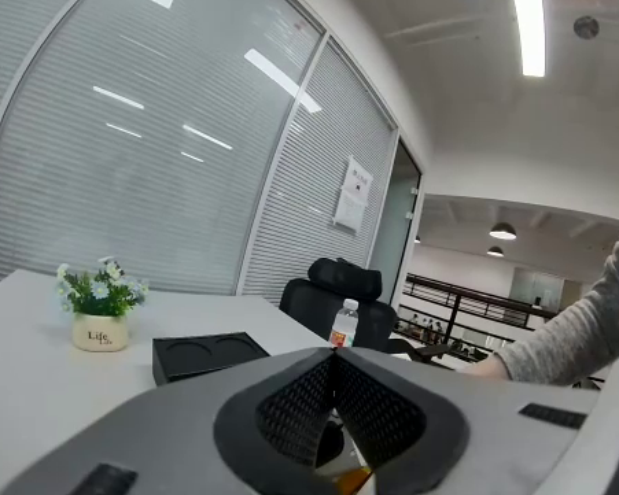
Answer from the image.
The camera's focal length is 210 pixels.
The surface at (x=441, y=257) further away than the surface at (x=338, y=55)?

Yes.

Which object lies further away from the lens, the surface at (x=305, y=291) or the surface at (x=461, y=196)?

The surface at (x=461, y=196).

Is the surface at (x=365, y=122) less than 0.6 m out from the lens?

No.

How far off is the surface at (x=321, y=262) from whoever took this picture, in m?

About 1.03 m.

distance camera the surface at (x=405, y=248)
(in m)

About 2.45 m.

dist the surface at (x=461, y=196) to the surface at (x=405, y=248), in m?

About 1.05 m.

